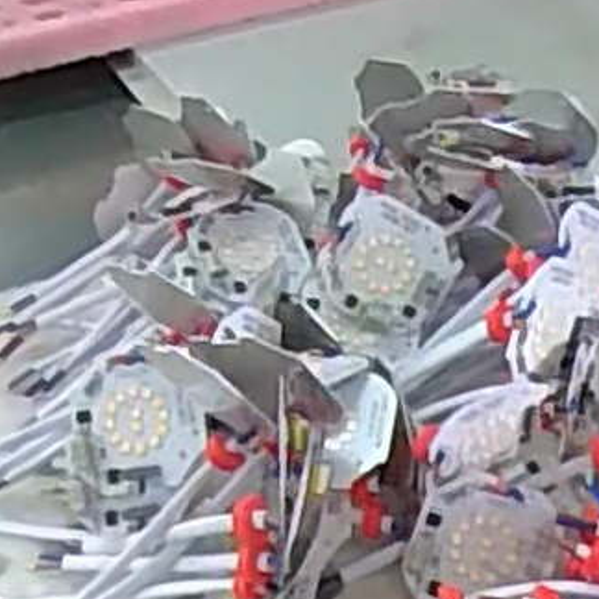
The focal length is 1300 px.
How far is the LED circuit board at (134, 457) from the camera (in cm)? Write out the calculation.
Opposite edges: (127, 357), (127, 534)
Actual span ≈ 6.0 cm
Span in the image = 534 - 357 = 177 px
Depth = focal length * actual span / span in the image = 1300 * 6.0 / 177 = 44.1 cm
